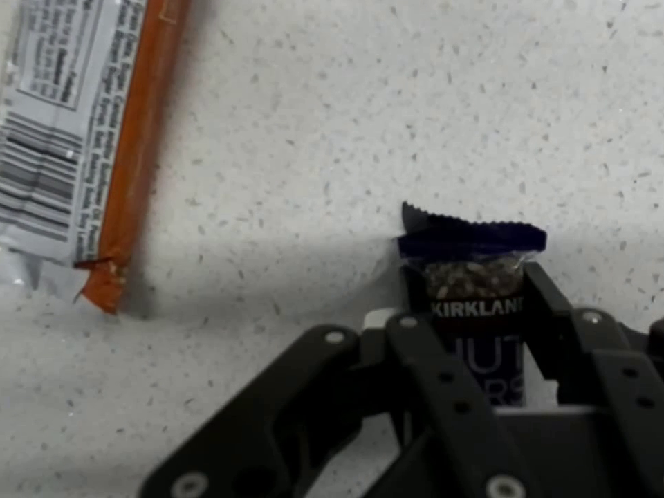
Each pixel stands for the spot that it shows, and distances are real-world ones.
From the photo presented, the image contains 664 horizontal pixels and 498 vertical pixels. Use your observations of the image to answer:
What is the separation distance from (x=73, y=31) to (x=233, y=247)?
0.075 metres

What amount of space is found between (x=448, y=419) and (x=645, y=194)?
0.392 ft

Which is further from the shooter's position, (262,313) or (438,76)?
(262,313)

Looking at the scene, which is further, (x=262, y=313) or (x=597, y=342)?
(x=262, y=313)

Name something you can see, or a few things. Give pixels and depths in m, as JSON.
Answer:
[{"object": "orange-and-silver bar", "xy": [57, 158], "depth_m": 0.147}, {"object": "dark Kirkland nut bar", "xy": [478, 312], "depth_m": 0.148}]

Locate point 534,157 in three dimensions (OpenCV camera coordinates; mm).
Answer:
(65, -30, 157)

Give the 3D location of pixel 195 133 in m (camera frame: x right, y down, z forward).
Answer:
(-0.044, -0.037, 0.168)

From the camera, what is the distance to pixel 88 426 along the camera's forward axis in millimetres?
198

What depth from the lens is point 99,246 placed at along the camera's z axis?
0.514 feet

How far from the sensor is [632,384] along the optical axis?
0.288 ft

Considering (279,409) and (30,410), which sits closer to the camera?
(279,409)

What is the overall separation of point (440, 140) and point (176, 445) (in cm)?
14.7

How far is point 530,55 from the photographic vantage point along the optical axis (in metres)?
0.150

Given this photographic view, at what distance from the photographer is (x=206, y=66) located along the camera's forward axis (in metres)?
0.162

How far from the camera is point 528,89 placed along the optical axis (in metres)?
0.152

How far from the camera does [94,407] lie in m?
0.196

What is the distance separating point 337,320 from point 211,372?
0.164 feet

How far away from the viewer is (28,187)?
0.496 ft
